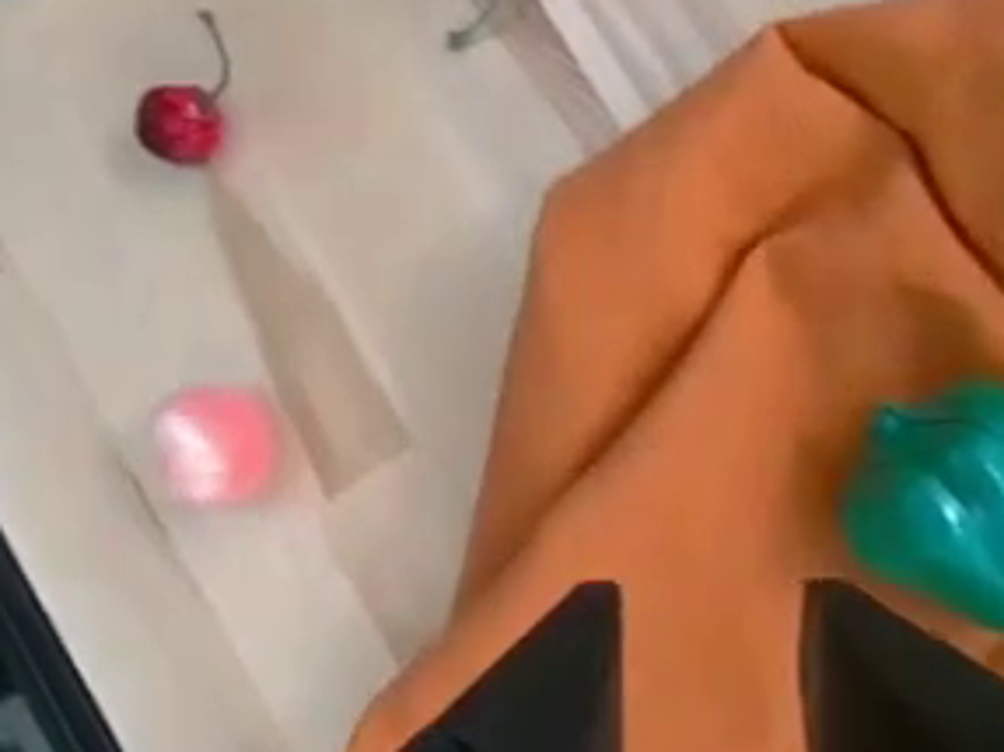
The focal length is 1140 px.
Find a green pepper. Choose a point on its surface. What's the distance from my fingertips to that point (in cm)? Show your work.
Where the fingertips would meet: at (729, 623), depth ≈ 10.9 cm
Green pepper: at (970, 505), depth ≈ 23.9 cm
Forward = object depth - fingertip depth = 23.9 - 10.9 = 13.0 cm
Right of the fingertips ≈ 6.3 cm
Down from the fingertips ≈ -0.3 cm
Distance = √(forward² + right² + down²) = √(13.0² + 6.3² + (-0.3)²) = 14.4 cm
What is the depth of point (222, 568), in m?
0.329
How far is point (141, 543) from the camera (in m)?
0.335
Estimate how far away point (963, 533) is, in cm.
23.9
